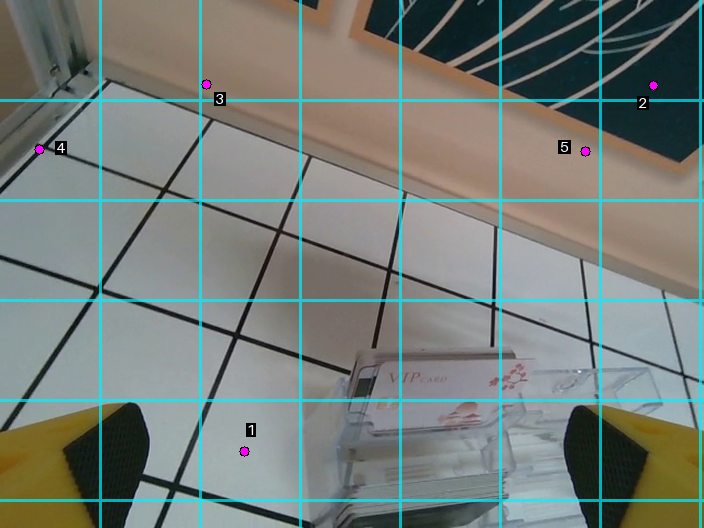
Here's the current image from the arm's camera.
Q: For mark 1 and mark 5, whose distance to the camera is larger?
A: Mark 5.
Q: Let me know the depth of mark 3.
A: 43.4 cm.
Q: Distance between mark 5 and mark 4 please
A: 47.0 cm.
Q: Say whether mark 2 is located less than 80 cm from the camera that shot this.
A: Yep.
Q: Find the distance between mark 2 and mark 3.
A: 39.9 cm.
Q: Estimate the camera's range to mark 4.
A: 34.4 cm.
